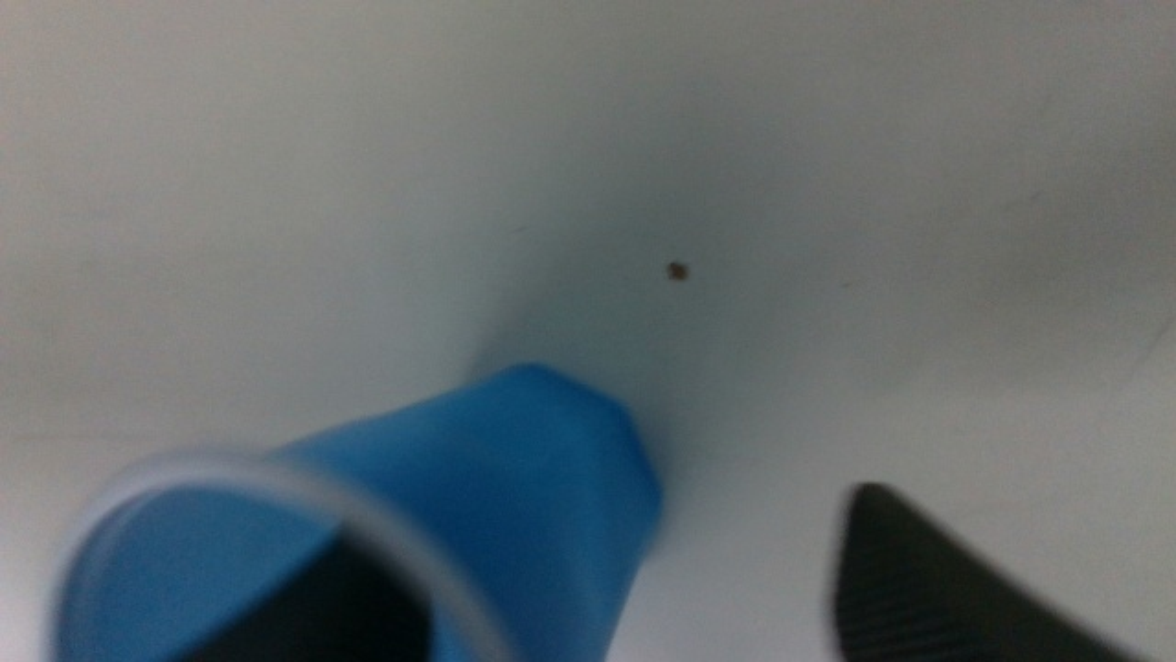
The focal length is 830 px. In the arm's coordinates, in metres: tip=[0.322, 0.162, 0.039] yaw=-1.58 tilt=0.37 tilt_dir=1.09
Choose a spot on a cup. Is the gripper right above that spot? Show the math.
Cup: at (423, 515)
Where the gripper would land: (686, 470)
Gap right in the image ≈ -0.025 m
Gap up in the image ≈ 0.008 m (measured in the arm's xy plane; from this camera angle, the point appears below the landing spot)
Image right, in the arm's axes = (cos(yaw), sin(yaw)) = (cos(-1.58), sin(-1.58)) = (-0.009, -1.000)
Image up, in the arm's axes = (-sin(yaw), cos(yaw)) = (1.000, -0.009)
Move = gap right * image right + gap up * image up = -0.025 * (-0.009, -1.000) + 0.008 * (1.000, -0.009) = (0.008, 0.025) m
Target = tip + move = (0.322, 0.162) + (0.008, 0.025) = (0.330, 0.187) m
Distance to move = sqrt(0.008^2 + 0.025^2) = 0.026 m
Lined up (within 0.02 m)? 0.026 >= 0.02, so no
